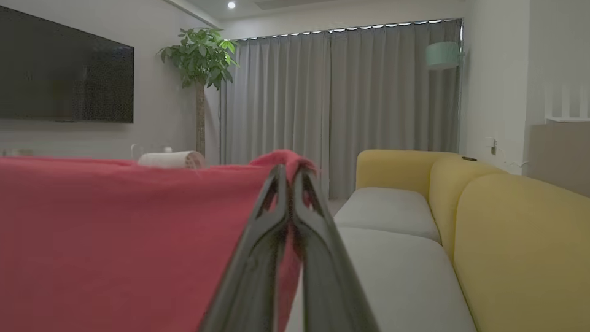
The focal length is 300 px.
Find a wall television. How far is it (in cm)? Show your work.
Pixel: (48, 63)
Opposite edges: (46, 120), (51, 21)
Span in pixels = sqrt((51 - 46)^2 + (120 - 21)^2) = 99 px
Actual span: about 72.3 cm
Distance from the camera = focal length * actual span / span in pixels = 300 * 72.3 / 99 = 219.1 cm
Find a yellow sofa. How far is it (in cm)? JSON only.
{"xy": [539, 240], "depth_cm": 57.3}
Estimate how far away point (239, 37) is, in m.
4.096
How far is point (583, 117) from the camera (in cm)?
124.2
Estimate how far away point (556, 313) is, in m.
0.447
